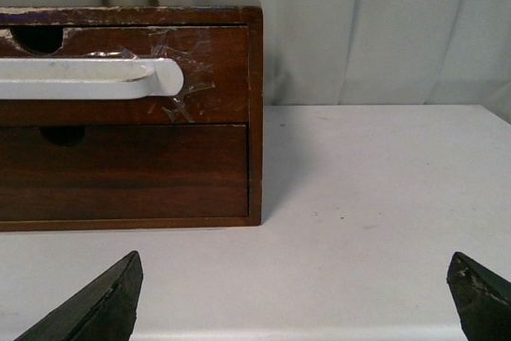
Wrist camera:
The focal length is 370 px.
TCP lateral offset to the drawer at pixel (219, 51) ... 3.9 cm to the left
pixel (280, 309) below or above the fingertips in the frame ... below
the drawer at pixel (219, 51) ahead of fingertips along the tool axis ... 23.0 cm
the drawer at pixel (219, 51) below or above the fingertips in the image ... above
